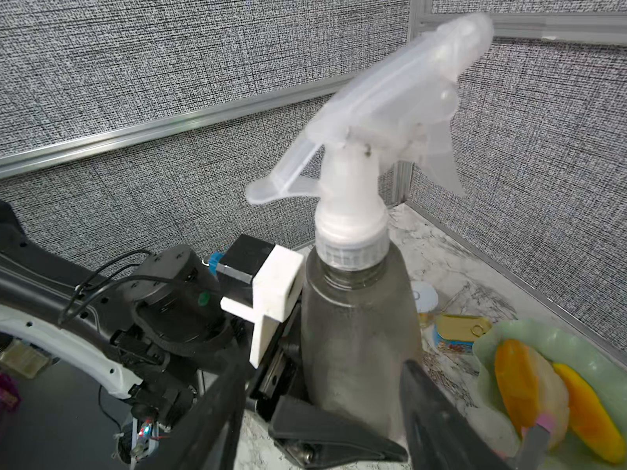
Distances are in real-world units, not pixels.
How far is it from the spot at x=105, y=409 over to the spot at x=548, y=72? about 1013 mm
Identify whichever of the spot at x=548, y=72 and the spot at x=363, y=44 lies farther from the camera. the spot at x=363, y=44
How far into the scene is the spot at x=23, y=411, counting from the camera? about 551 mm
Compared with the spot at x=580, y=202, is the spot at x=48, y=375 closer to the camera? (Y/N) N
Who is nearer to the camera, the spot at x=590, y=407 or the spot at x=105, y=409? the spot at x=590, y=407
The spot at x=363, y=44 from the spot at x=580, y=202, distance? about 557 mm
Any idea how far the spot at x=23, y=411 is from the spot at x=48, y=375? about 63 mm
